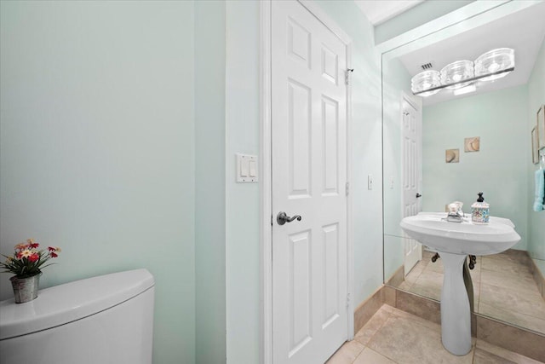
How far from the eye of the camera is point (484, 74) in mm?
1602

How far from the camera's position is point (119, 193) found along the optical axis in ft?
2.89

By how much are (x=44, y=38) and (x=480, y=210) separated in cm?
254

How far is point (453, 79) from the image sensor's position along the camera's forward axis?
1.74 meters

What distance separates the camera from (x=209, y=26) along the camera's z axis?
975 millimetres

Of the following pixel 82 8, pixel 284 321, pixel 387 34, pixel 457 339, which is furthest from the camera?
pixel 387 34

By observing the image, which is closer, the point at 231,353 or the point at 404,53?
the point at 231,353

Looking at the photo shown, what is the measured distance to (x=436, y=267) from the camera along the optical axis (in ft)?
5.82

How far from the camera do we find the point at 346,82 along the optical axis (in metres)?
1.55

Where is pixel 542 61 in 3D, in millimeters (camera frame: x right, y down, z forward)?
(1665, -739, 1330)

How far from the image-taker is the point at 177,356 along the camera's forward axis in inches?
40.2

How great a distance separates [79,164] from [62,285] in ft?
1.37

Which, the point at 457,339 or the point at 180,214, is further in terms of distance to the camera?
the point at 457,339

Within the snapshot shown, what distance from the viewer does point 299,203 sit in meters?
1.17

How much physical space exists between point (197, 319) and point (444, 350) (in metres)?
1.62

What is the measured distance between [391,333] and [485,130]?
5.43 ft

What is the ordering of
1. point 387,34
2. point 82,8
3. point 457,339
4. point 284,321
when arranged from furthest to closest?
point 387,34 → point 457,339 → point 284,321 → point 82,8

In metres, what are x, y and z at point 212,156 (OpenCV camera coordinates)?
(-0.26, -0.11, 0.93)

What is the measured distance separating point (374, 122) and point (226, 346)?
75.7 inches

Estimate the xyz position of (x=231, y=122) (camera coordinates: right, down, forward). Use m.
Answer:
(-0.17, -0.24, 0.88)

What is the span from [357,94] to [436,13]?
0.83m

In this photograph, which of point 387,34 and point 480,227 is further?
point 387,34

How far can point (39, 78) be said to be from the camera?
0.73 m
